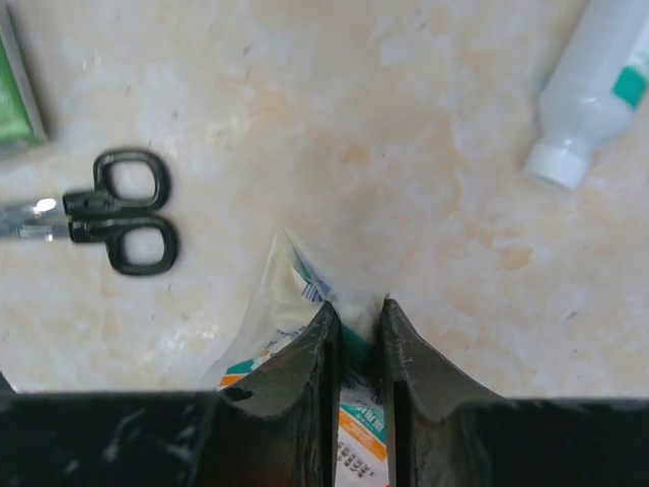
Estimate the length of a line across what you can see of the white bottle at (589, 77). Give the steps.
True size ≈ 4.3 cm
Edge pixels: (558, 62), (639, 102)
Size in pixels = √((639 − 558)² + (102 − 62)²) = 90 px
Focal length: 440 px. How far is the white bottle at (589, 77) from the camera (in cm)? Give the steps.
Depth = focal length × true size ÷ size in pixels = 440 × 4.3 ÷ 90 = 21.0 cm
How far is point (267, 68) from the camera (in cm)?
21.2
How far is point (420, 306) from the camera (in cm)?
25.5
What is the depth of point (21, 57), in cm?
19.3
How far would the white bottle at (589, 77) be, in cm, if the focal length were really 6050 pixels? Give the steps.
Depth = focal length × true size ÷ size in pixels = 6050 × 4.3 ÷ 90 = 289.1 cm
